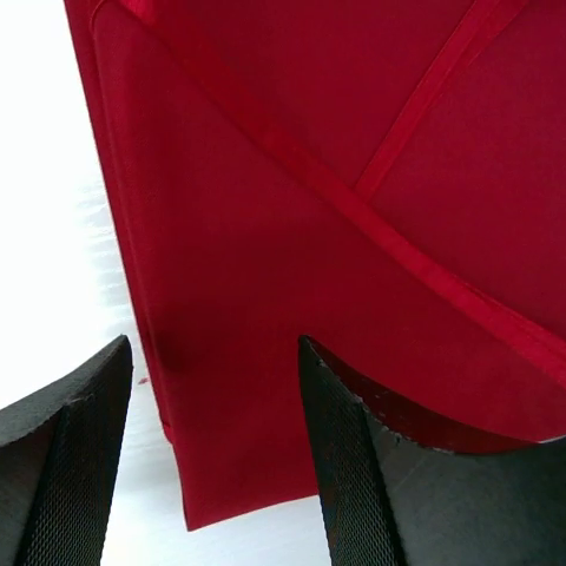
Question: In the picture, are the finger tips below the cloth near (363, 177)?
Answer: yes

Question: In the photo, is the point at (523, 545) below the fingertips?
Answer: yes

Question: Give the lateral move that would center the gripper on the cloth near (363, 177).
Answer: right: 5.7 cm

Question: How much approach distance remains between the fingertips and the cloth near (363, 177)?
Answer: about 6.0 cm

